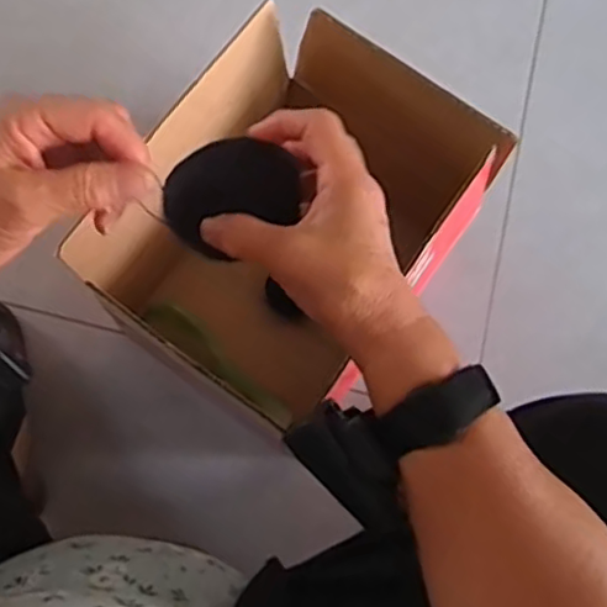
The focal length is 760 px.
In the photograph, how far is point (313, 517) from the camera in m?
0.757

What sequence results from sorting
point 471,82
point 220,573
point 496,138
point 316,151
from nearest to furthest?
point 316,151 < point 220,573 < point 496,138 < point 471,82

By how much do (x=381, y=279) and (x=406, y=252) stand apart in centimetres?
29.5

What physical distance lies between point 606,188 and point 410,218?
385 millimetres

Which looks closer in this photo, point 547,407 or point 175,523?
point 547,407

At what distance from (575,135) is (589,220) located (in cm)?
14.1

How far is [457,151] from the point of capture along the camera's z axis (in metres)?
0.671

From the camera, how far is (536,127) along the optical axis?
98.5 cm

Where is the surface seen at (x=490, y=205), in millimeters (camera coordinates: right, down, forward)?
(227, -120, 942)

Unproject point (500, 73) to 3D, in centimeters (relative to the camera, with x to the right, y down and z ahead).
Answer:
(24.9, -29.3, 98.2)

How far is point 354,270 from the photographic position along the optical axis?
1.242ft

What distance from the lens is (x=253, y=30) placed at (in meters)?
0.705

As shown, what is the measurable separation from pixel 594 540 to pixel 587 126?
0.744 metres

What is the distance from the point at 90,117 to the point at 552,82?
0.816 metres

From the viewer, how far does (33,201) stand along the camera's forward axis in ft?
1.145

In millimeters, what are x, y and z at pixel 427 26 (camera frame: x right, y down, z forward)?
(160, -358, 991)

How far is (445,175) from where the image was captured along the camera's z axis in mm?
671

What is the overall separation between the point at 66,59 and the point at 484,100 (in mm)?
532

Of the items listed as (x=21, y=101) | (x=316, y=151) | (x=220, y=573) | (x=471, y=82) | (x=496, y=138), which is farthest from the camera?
(x=471, y=82)

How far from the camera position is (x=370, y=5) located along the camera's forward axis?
99.9 cm

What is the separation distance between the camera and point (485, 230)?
939 mm

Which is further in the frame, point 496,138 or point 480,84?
point 480,84

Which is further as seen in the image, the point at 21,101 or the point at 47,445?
the point at 47,445
